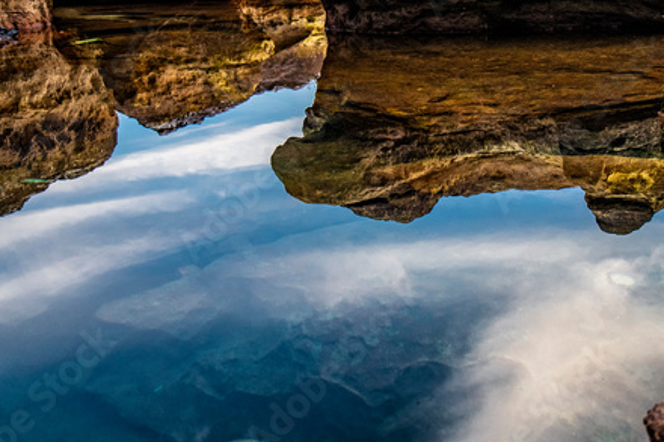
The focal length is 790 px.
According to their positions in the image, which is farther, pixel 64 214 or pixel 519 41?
pixel 519 41

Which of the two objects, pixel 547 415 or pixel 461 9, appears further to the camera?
pixel 461 9

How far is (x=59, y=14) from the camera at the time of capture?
15.3 m

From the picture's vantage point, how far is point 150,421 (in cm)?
253

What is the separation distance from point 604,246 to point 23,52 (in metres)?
8.94

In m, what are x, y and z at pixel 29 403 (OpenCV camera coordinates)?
(-0.96, 0.58, 2.68)

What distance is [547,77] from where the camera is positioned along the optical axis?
22.1ft

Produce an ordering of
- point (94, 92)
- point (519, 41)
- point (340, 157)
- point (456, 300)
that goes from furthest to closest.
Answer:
point (519, 41)
point (94, 92)
point (340, 157)
point (456, 300)

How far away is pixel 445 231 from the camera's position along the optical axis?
12.1 ft

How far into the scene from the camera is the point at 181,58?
9.72m

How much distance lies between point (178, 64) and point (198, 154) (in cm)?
412

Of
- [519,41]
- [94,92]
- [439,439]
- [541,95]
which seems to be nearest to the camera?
[439,439]

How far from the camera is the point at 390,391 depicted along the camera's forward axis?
8.30 ft

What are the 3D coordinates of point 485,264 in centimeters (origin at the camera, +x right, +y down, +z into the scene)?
(65, 18, 329)

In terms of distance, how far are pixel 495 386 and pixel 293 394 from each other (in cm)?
64

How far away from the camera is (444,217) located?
387cm

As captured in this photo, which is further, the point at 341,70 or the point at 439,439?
the point at 341,70

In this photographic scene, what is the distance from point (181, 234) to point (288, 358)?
146cm

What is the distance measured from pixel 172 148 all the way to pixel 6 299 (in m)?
2.43

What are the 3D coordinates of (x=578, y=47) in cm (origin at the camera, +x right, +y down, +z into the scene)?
(272, -191, 831)

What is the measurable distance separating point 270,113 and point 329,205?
250 cm

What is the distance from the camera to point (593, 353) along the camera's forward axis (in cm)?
258

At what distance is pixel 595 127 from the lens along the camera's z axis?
5.02 m
